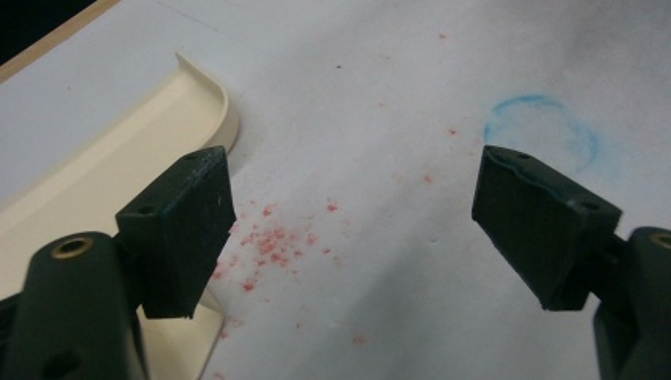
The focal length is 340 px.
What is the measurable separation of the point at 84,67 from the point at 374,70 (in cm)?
25.3

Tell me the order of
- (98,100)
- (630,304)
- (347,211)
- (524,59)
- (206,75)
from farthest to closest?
(98,100) > (206,75) > (524,59) > (347,211) > (630,304)

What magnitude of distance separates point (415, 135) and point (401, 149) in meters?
0.011

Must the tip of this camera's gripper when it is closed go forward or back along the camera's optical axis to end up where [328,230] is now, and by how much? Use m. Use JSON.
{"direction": "forward", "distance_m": 0.048}

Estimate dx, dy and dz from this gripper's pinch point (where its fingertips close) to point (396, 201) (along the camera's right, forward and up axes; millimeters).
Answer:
(23, 48, -10)

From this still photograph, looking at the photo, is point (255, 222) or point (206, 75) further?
point (206, 75)

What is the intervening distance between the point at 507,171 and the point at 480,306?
6.2 centimetres

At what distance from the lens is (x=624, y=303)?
2.48 inches

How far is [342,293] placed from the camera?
14.0 cm

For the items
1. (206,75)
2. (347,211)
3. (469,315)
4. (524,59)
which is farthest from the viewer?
(206,75)

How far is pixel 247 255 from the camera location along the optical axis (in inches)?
6.26

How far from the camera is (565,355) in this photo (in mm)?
113

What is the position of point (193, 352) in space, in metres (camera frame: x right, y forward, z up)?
(-0.058, 0.140, -0.066)

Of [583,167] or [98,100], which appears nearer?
[583,167]

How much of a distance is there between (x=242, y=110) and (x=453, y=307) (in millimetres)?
161

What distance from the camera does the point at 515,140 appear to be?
0.157m

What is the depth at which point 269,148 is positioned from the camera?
0.190m

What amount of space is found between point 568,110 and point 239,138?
0.169 meters

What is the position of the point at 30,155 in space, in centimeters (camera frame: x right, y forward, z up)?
(-21.5, 24.0, 2.4)

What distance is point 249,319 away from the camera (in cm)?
14.4

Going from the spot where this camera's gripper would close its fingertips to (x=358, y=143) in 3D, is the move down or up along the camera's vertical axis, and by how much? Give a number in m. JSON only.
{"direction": "up", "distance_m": 0.020}

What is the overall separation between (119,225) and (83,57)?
31.0cm

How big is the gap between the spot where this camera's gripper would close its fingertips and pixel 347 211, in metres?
0.053

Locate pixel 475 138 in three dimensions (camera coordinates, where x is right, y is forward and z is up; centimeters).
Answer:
(6.6, 16.3, 2.5)

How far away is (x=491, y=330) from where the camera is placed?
12.1cm

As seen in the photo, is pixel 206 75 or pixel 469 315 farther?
pixel 206 75

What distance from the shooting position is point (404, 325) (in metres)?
0.129
